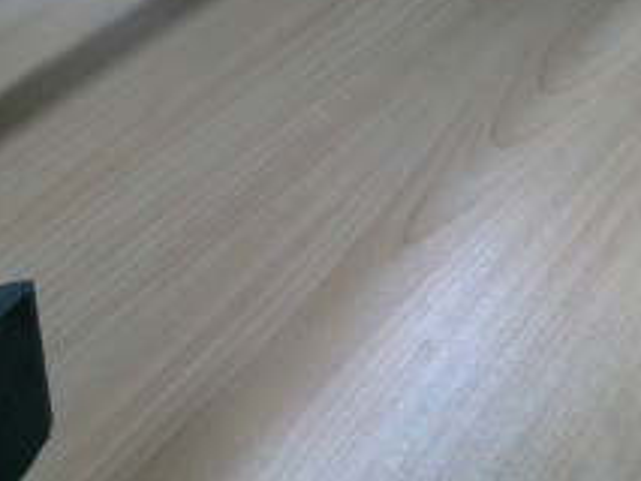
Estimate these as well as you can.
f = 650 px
Say the depth of point column 287, row 374. Report lengths in metres. ~0.147 metres
Determine the distance from point column 67, row 398 to point column 287, row 374. Report lengths in metres. ~0.055 metres
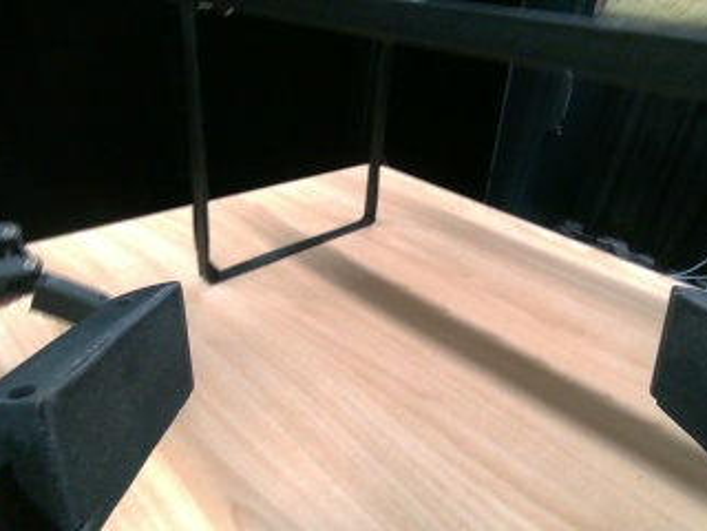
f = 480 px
Say the depth of point column 325, row 184. Report lengths in metres. ~0.595 metres
Determine the distance from point column 564, row 509 to point column 71, row 293. Report lengths in metres. ~0.268 metres
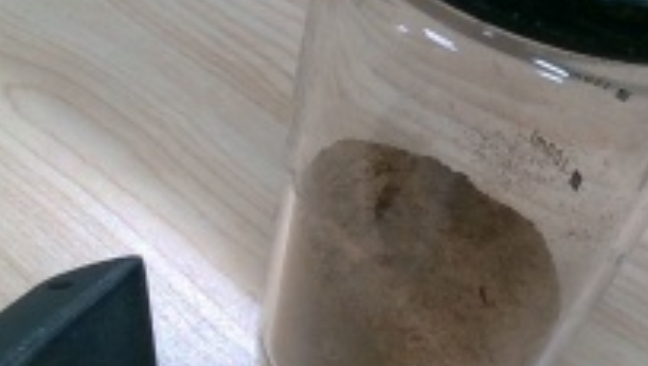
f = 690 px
Say the depth of point column 227, row 42. Report lengths in metres. ~0.223 metres
Determine the distance from point column 138, row 310 to point column 65, row 1. Report lengths in metres. ~0.161 metres
